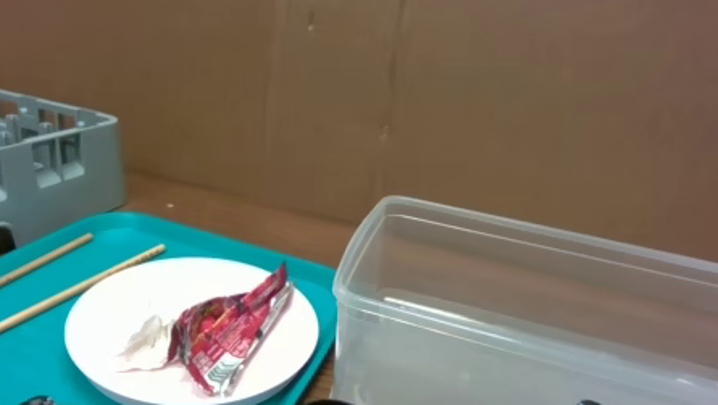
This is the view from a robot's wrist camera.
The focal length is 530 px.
Input: Depth ordering question: the surface at (639,10) in front of the surface at (83,404) relative to the camera?
Output: Nope
Input: Depth ordering question: the surface at (386,60) in front of the surface at (33,31) relative to the camera?
Output: Yep
Input: Depth ordering question: the surface at (94,339) in front of the surface at (513,134) relative to the camera?
Output: Yep
Input: If you measured straight from the surface at (386,60) to the surface at (83,404) with a ruler, what would you get?
Output: It comes to 449 mm.
